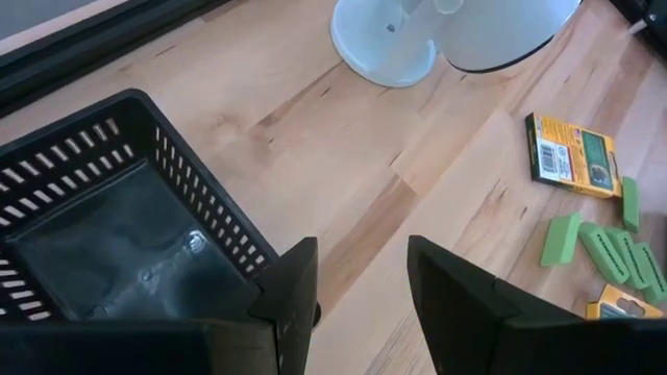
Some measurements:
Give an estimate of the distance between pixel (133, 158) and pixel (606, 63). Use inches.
roughly 21.4 inches
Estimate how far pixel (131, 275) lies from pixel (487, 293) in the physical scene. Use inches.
roughly 7.9 inches
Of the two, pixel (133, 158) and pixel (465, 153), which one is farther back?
pixel (465, 153)
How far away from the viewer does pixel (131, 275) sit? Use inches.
roughly 7.7 inches
